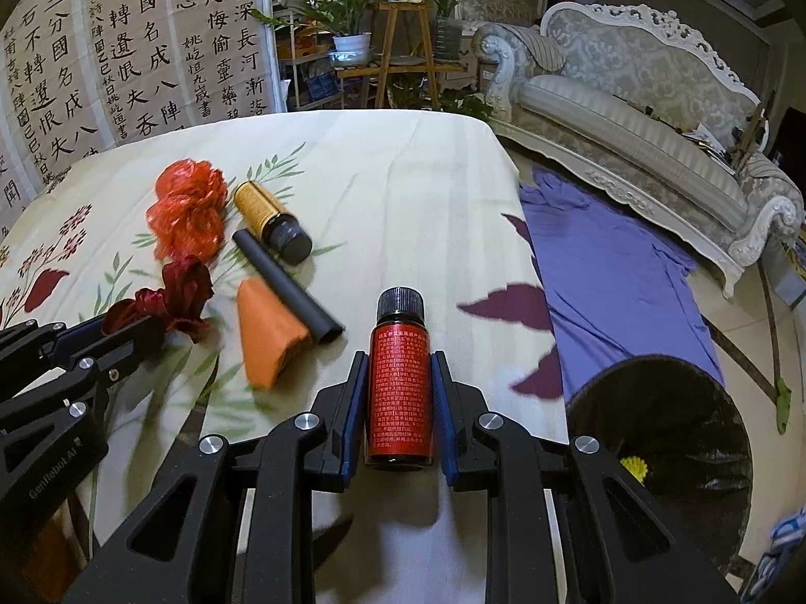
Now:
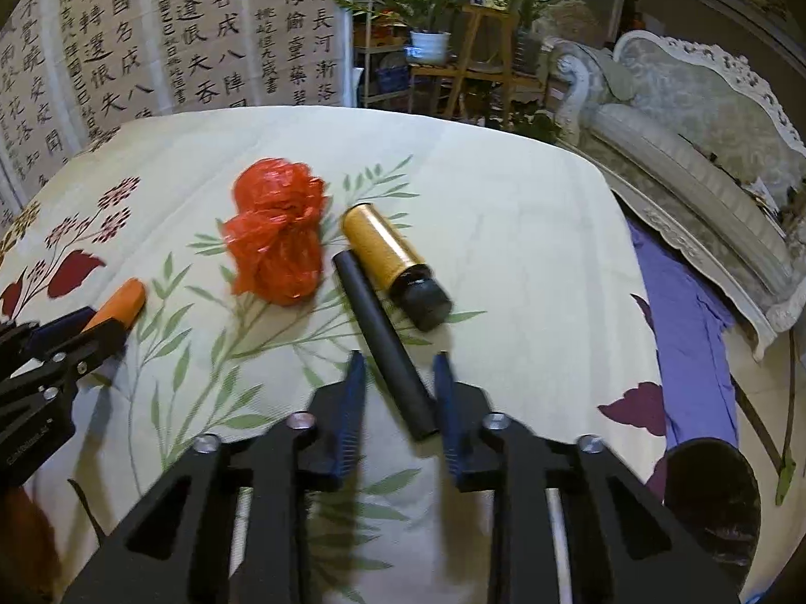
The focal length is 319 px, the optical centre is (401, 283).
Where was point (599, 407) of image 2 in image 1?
[459, 306]
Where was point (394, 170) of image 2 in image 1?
[288, 157]
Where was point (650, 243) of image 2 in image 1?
[597, 203]
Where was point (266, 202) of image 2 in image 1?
[176, 191]
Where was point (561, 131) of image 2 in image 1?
[493, 110]
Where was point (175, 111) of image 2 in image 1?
[117, 145]
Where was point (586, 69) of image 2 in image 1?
[510, 46]
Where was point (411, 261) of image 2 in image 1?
[277, 213]
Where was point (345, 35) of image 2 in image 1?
[269, 50]
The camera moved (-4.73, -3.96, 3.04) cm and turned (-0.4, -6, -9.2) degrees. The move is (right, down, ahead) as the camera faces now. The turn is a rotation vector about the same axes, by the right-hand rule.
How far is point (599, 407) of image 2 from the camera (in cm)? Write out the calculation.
Same point in image 1: (459, 306)
Lens distortion: too large to triangulate
Depth ≈ 11.3 cm
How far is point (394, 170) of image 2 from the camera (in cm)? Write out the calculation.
Same point in image 1: (288, 157)
Lens distortion: too large to triangulate
Depth ≈ 22.3 cm
